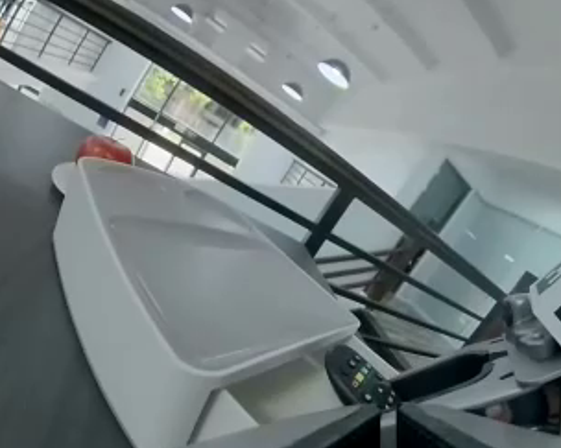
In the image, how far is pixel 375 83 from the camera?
223.62 inches

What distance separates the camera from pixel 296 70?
6.907 m

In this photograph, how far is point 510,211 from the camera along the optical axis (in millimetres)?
3541

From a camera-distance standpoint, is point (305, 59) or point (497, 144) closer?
point (497, 144)

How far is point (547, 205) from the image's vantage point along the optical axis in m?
2.669

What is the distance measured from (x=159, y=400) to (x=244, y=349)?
5.4cm

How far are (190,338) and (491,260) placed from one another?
475.7 centimetres

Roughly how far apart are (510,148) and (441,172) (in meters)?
1.803

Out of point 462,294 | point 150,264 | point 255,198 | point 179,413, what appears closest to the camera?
point 179,413

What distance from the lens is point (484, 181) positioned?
11.985ft

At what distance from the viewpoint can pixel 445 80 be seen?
11.802ft

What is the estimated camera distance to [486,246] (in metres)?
3.725

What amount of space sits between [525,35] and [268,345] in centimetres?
402.6

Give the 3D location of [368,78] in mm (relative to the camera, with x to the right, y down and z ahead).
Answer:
(1682, -3252, 5721)

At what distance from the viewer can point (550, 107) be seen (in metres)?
1.796

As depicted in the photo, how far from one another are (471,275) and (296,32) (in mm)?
6626

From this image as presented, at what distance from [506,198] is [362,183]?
4.100 m

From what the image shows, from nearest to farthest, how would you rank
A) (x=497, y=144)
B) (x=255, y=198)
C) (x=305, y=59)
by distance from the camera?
(x=255, y=198), (x=497, y=144), (x=305, y=59)

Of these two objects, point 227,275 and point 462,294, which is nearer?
point 227,275

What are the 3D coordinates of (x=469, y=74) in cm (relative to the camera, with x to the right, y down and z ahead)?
(243.0, -226.3, 315.7)

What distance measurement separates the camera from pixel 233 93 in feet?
2.522

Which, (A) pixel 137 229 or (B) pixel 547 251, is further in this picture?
(B) pixel 547 251

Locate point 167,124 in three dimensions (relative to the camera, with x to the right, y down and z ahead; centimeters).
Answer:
(-283.2, -239.5, 715.4)
